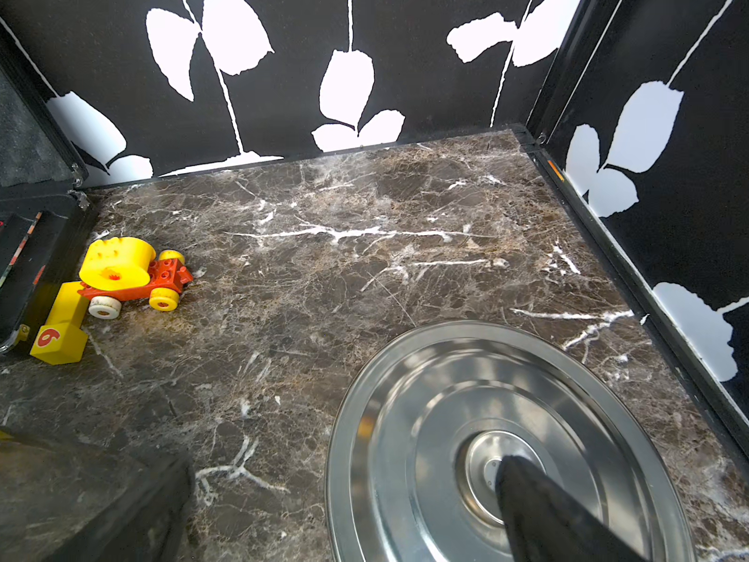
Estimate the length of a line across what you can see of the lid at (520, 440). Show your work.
True size: about 26.1 cm
Edges: (331, 440), (650, 441)
Size in pixels = sqrt((650 - 331)^2 + (441 - 440)^2) = 319 px
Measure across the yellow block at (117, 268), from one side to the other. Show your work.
True size: about 5.0 cm
Edges: (117, 237), (117, 290)
Size in pixels = 290 - 237 = 53 px
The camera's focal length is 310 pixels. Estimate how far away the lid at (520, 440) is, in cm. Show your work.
Depth = focal length * true size / size in pixels = 310 * 26.1 / 319 = 25.4 cm
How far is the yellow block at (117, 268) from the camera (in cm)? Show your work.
Depth = focal length * true size / size in pixels = 310 * 5.0 / 53 = 29.2 cm
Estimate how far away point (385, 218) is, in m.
0.399
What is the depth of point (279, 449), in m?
0.272
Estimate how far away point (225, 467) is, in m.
0.267
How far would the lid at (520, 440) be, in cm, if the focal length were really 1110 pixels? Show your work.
Depth = focal length * true size / size in pixels = 1110 * 26.1 / 319 = 90.8 cm
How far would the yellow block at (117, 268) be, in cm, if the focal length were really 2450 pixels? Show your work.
Depth = focal length * true size / size in pixels = 2450 * 5.0 / 53 = 231.1 cm
